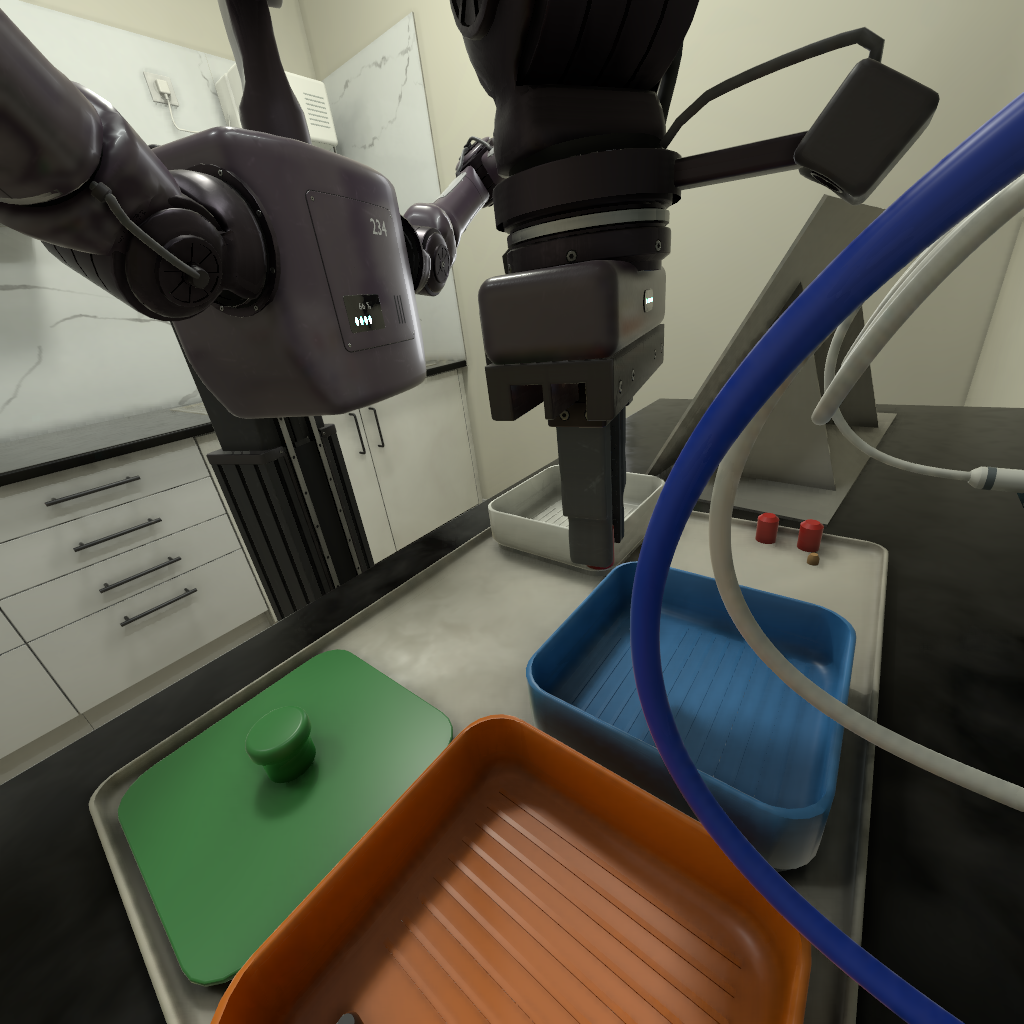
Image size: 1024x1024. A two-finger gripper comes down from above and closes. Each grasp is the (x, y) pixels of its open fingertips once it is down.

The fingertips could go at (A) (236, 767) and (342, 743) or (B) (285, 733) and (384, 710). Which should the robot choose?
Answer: A

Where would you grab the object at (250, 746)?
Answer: [[235, 790], [336, 723]]

